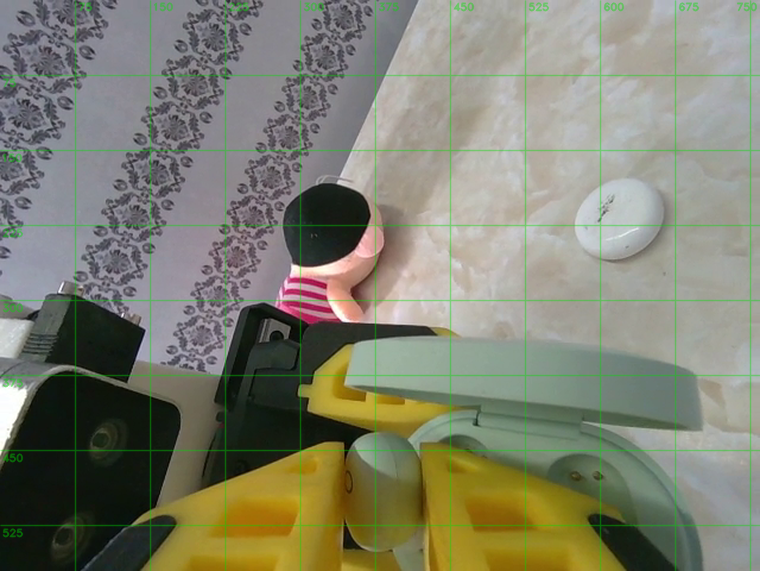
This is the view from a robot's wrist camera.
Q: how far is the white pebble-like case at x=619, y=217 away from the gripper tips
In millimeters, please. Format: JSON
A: {"result_mm": 232}
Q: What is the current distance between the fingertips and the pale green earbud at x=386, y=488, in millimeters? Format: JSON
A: {"result_mm": 9}
